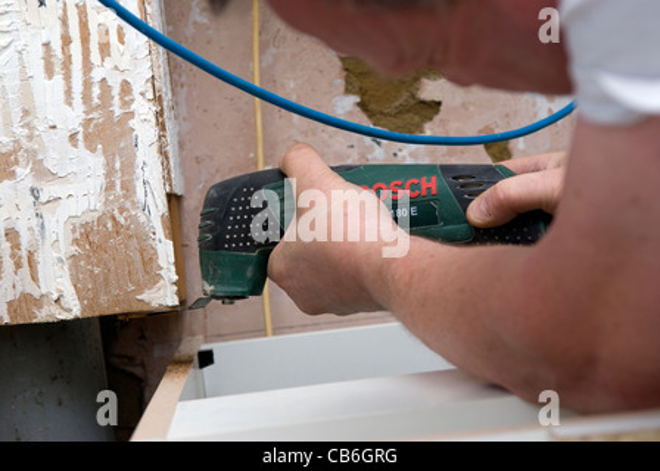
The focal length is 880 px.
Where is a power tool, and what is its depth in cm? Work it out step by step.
Pixel: (274, 208)
Edge pixels: (201, 237), (545, 214)
Size in the image = √((545 - 201)² + (237 - 214)²) = 345 px
True size ≈ 27.0 cm
Distance from the camera = focal length × true size / size in the image = 880 × 27.0 / 345 = 68.9 cm
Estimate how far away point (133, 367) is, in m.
0.95
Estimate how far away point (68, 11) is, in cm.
76.3
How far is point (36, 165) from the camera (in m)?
0.77
